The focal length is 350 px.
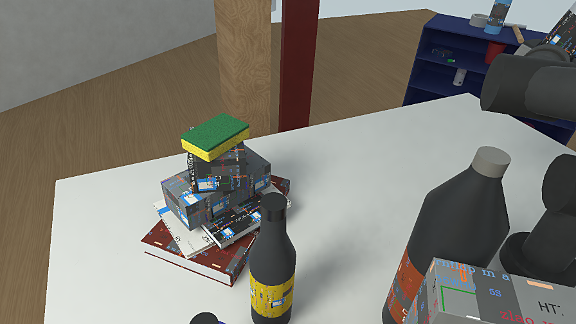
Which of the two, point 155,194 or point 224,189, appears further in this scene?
point 155,194

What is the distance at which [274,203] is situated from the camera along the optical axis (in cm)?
38.8

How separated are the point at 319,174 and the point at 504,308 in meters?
0.496

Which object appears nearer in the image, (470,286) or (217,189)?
(470,286)

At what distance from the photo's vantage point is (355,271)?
59.5 centimetres

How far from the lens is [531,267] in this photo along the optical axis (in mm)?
573

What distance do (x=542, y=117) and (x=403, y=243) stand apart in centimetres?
29.9

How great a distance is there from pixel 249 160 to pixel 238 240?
0.473 ft

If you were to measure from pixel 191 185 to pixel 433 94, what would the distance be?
223.7cm

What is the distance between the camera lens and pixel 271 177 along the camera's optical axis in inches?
28.87

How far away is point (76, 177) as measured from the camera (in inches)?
29.63

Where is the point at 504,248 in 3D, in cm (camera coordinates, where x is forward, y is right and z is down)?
(61.2, 37.6, 15.0)

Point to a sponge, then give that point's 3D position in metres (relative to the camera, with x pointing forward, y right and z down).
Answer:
(215, 136), at (0.537, -0.111, -0.039)

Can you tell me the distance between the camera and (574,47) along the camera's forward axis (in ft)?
2.161

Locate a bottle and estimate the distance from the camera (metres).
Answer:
(454, 227), 0.358 metres

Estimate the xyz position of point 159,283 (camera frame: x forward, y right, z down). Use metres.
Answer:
(0.562, -0.205, 0.194)

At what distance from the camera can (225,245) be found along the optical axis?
575 mm

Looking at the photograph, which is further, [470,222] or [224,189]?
[224,189]

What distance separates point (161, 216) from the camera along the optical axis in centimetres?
62.3
